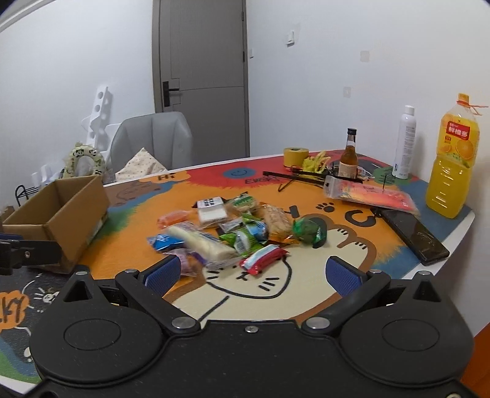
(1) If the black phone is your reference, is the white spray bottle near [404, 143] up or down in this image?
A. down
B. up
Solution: B
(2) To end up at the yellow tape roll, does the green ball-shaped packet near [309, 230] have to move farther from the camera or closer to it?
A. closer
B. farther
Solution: B
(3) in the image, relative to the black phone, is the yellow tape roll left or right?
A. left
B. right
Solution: A
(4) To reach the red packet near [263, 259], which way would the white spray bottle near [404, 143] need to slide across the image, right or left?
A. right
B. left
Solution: B
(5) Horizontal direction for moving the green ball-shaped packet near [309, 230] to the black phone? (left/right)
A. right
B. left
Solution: A
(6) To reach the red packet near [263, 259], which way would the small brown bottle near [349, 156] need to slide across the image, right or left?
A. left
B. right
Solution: A
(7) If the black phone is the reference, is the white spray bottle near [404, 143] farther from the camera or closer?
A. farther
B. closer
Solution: A
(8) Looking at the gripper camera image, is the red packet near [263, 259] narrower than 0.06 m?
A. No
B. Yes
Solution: B
